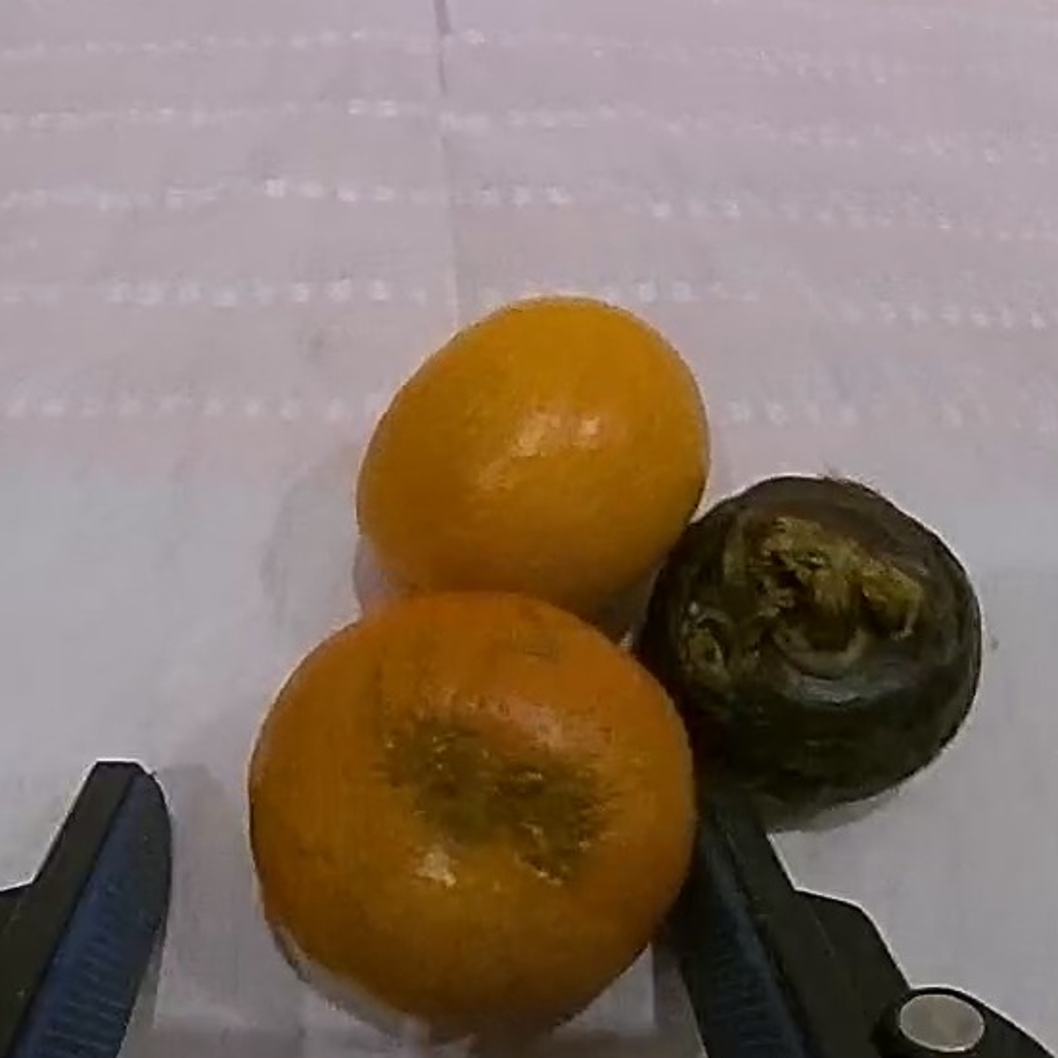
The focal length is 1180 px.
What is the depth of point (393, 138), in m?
0.19
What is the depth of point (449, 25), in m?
0.20
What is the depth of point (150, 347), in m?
0.16
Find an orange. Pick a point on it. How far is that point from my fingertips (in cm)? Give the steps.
Where the fingertips would meet: pixel (407, 791), depth ≈ 13.1 cm
Orange: pixel (472, 773), depth ≈ 9.6 cm
Ahead = object depth - fingertip depth = 9.6 - 13.1 = -3.5 cm
Right of the fingertips ≈ 0.5 cm
Down from the fingertips ≈ -1.1 cm
Total distance = √(ahead² + right² + down²) = √((-3.5)² + 0.5² + (-1.1)²) = 3.7 cm
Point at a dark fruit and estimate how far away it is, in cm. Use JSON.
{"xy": [811, 625], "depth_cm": 11.5}
